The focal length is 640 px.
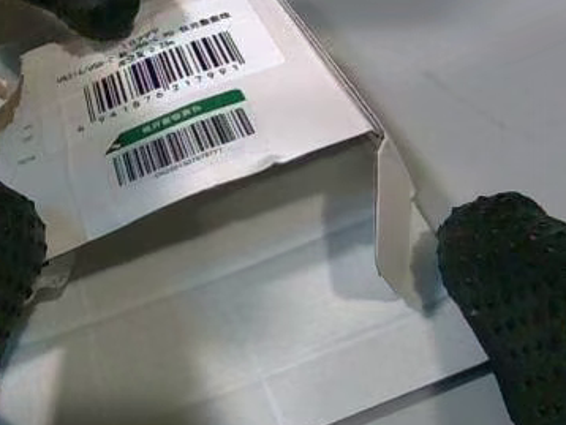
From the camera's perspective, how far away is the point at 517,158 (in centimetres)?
13.3

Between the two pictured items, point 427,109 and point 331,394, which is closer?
point 331,394

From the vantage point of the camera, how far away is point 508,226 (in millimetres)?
91

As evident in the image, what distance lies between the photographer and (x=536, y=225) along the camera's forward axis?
0.289 feet

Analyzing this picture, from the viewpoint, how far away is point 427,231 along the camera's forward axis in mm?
118

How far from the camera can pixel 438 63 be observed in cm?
15.1

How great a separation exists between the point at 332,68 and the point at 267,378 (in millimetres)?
64

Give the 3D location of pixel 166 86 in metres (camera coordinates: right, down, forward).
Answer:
(-0.024, -0.027, 0.131)

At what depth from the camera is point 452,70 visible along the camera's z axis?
149mm

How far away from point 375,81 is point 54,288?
84 mm

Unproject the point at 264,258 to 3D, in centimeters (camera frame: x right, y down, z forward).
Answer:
(-0.4, 0.8, 11.7)

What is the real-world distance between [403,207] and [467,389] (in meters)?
0.03

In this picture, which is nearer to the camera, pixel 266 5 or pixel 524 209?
pixel 524 209

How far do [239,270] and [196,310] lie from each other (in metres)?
0.01

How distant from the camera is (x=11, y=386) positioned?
10.7cm

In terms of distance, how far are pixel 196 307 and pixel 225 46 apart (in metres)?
0.06

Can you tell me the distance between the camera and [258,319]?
11.1cm

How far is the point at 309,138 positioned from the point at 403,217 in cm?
2.2

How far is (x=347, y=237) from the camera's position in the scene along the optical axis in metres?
0.12

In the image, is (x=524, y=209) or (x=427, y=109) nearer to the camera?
(x=524, y=209)

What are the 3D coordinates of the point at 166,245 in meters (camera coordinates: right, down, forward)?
(-0.022, 0.006, 0.120)
